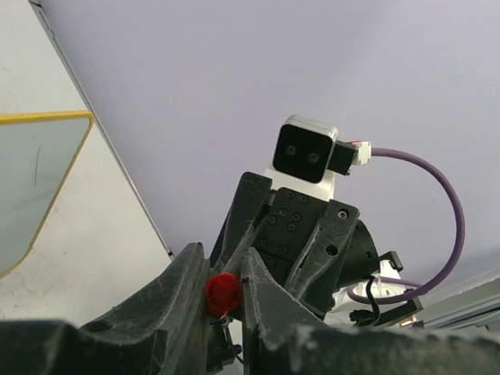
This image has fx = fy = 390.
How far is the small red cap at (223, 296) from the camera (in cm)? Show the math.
True size ≈ 1.3 cm
Opposite edges: (220, 273), (226, 313)
Size in the image = √((226 - 220)² + (313 - 273)²) = 40 px
Distance from the camera = focal length · true size / size in the image = 390 · 1.3 / 40 = 12.7 cm
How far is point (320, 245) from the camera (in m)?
0.248
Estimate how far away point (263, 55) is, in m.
0.792
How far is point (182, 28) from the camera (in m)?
0.809
